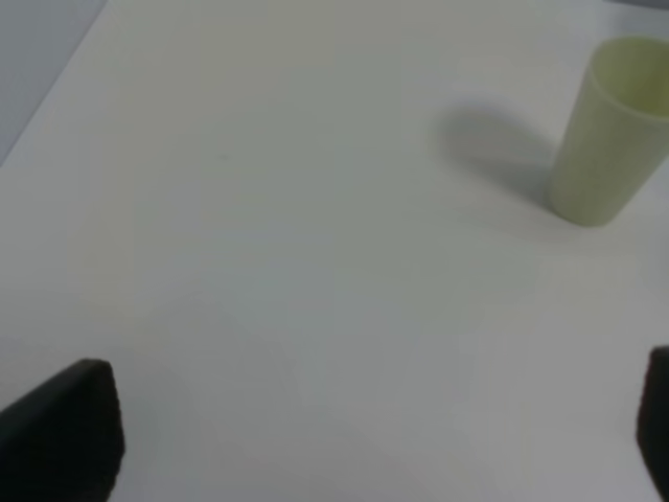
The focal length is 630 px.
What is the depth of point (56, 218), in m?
0.445
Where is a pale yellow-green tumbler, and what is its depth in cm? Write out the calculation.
Position in the image: (612, 130)
Edges: (587, 226), (653, 39)
Size in pixels = sqrt((653 - 587)**2 + (226 - 39)**2) = 198 px
Real size ~ 12.9 cm
Distance from the camera = focal length * real size / size in pixels = 630 * 12.9 / 198 = 41.0 cm
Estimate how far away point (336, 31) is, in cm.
61.1
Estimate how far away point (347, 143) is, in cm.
50.7
